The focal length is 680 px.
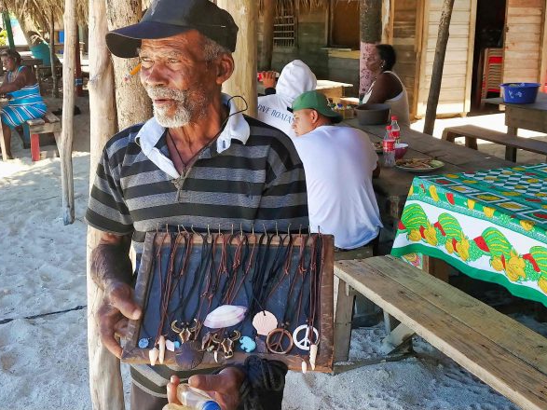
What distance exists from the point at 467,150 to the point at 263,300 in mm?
3470

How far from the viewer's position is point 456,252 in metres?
3.40

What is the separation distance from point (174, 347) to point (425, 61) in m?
9.30

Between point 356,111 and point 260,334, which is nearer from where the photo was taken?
point 260,334

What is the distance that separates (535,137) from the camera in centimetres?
936

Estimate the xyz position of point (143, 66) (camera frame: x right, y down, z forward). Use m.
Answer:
(-0.37, -0.39, 1.91)

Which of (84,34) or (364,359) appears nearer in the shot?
(364,359)

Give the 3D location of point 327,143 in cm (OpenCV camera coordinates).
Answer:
(29, -33, 370)

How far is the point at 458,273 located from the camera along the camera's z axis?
4.31 meters

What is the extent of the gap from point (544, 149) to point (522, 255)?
3.63 meters

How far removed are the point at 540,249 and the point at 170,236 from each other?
1.73m

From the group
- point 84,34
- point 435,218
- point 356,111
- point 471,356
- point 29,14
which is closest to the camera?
point 471,356

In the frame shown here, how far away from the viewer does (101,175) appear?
2.03 metres

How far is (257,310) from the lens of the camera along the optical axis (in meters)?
1.72

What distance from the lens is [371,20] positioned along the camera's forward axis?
767 cm

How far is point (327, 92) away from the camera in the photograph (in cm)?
922

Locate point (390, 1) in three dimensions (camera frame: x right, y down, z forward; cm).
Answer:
(175, -304, 1019)

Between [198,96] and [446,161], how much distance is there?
2.89 metres

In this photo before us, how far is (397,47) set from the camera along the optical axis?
10551mm

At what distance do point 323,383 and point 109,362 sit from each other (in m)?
1.20

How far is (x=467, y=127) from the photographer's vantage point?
7304 millimetres

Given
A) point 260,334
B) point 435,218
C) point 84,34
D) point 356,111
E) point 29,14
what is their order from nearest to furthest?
point 260,334 → point 435,218 → point 356,111 → point 29,14 → point 84,34
